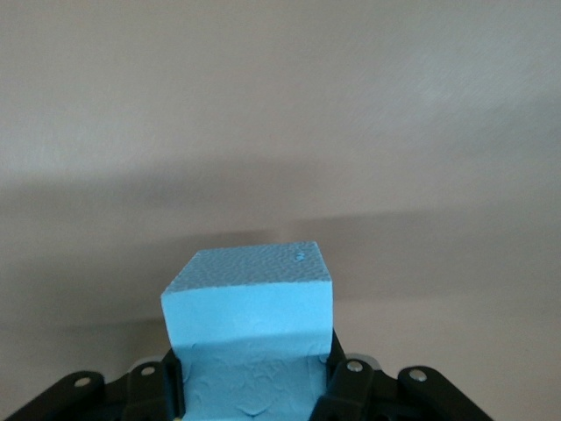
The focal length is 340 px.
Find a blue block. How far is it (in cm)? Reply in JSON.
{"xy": [248, 310], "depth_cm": 11.7}
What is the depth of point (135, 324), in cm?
26.6
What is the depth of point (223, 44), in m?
0.219
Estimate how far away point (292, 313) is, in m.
0.117
